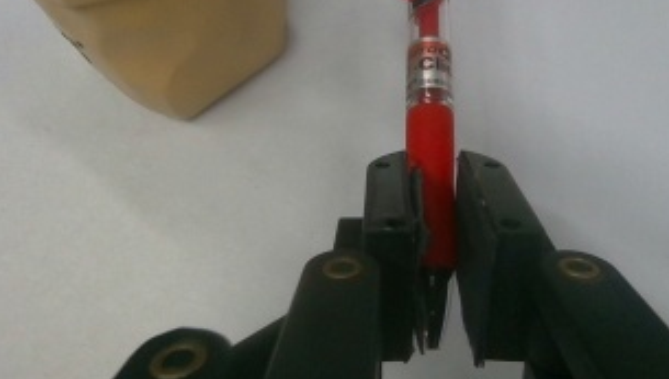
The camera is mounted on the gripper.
Depth-wise, of point column 376, row 222 and point column 639, row 121, the nearer is point column 376, row 222.
Relative to the camera, point column 165, row 66 sits at a depth of 15 cm.
Point column 62, row 139 sits 19 cm from the camera.
